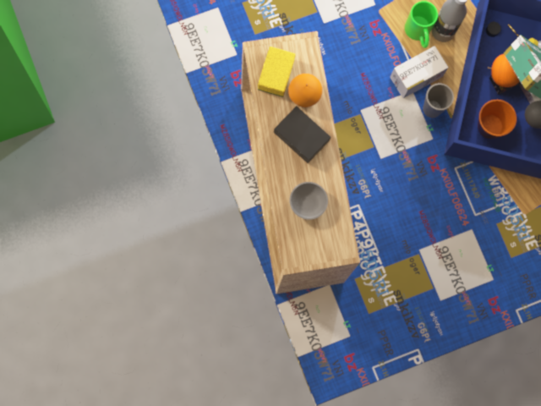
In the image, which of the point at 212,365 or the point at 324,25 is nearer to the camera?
the point at 324,25

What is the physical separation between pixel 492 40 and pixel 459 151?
1.050 feet

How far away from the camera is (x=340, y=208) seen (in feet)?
7.668

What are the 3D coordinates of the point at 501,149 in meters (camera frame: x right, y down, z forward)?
(0.561, -0.130, 2.715)

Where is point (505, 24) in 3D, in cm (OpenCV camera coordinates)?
(58.3, -44.2, 277.9)

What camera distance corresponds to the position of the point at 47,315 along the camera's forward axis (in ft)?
11.180

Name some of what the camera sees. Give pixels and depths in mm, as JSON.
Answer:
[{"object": "sponge", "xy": [276, 71], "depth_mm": 2351}]

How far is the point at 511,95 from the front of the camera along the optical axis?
9.000 ft

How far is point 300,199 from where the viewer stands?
2.334 meters

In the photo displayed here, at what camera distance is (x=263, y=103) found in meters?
2.376

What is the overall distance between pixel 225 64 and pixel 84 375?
3.815ft

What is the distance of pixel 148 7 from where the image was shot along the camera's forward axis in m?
3.616

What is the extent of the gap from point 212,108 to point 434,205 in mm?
584

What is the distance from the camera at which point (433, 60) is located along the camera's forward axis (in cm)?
268.1

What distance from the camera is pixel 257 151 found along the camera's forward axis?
2.682m

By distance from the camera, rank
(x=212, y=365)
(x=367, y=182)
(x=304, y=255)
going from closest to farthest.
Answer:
(x=304, y=255)
(x=367, y=182)
(x=212, y=365)

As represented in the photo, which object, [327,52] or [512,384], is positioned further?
[512,384]

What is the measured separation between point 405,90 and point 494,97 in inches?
9.17
